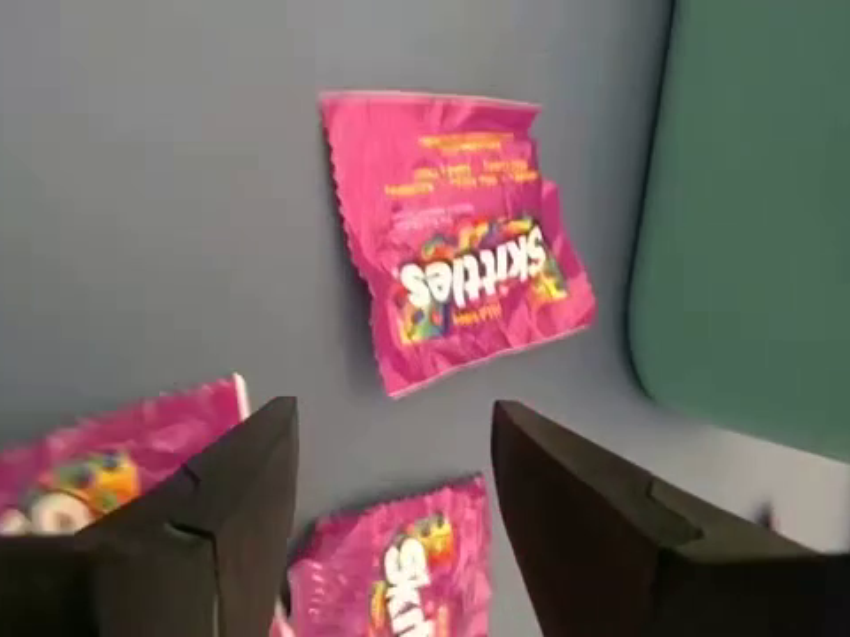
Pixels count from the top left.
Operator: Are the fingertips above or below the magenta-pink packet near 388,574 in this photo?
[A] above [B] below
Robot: A
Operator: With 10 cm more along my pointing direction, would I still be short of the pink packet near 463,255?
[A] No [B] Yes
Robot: A
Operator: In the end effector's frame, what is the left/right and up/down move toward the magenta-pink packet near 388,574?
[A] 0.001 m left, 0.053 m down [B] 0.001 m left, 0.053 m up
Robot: A
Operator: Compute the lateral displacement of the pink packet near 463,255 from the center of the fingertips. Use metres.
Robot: 0.020 m right
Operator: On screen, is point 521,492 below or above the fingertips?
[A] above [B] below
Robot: B
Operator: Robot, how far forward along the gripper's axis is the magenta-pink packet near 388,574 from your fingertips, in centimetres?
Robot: 1.5 cm
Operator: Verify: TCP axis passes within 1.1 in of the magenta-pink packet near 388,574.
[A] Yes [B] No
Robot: B
